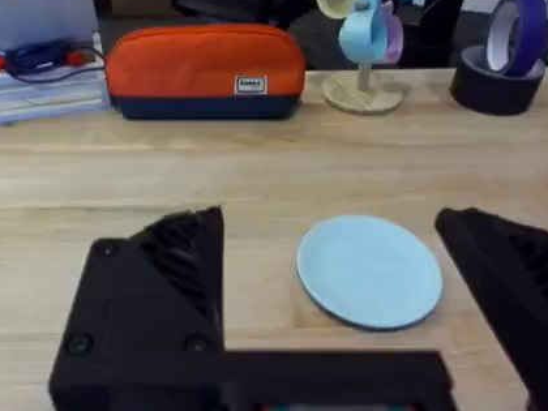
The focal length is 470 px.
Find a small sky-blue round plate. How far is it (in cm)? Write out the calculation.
Location: (371, 269)
Edge pixels: (296, 272), (441, 272)
Apparent size = 441 - 296 = 145 px
Actual size ≈ 11.6 cm
Distance from the camera = focal length · actual size / apparent size = 470 · 11.6 / 145 = 37.6 cm
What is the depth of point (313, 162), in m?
0.505
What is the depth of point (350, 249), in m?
0.404
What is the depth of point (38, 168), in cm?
50.2
